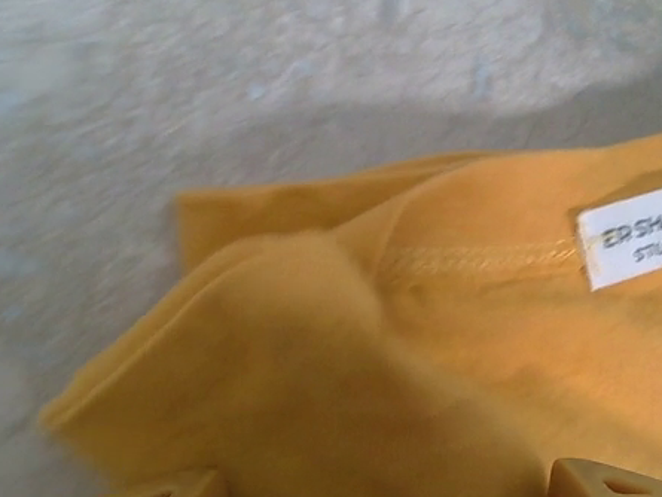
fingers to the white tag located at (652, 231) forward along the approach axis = 5.0 cm
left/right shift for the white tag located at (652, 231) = right: 5.9 cm
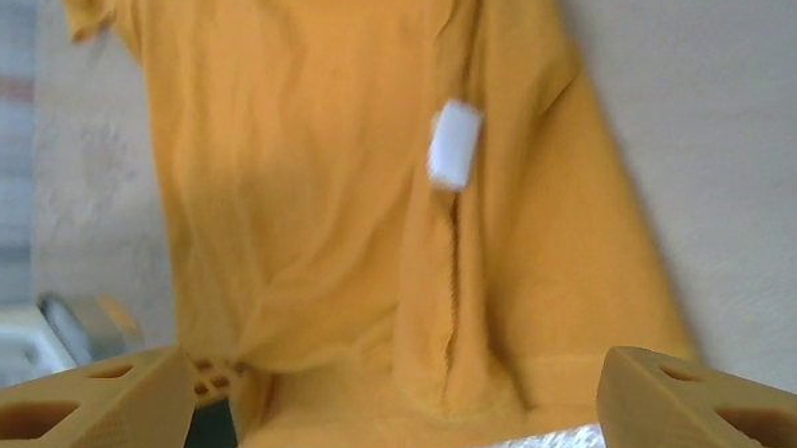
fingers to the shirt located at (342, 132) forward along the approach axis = 22.4 cm
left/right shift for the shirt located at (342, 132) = left: 3.2 cm
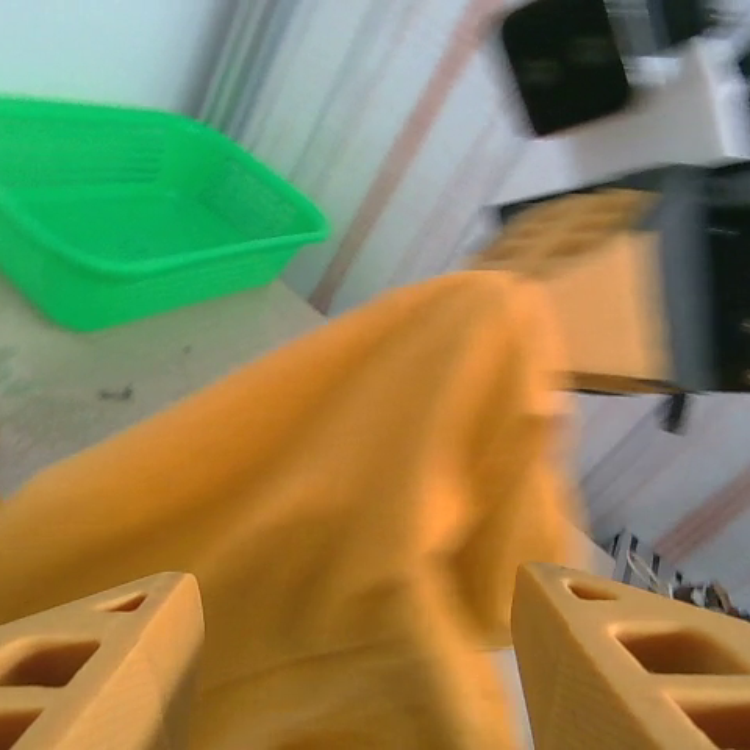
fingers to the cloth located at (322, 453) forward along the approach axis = 3.8 cm
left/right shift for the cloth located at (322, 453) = left: 0.6 cm
